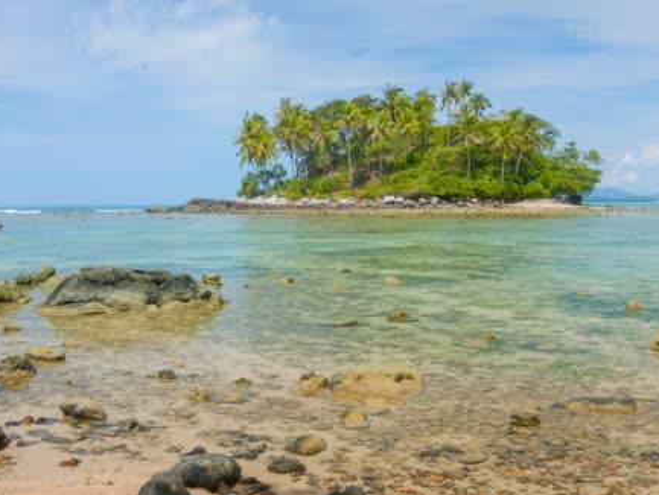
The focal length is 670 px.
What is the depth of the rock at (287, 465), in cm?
602.3
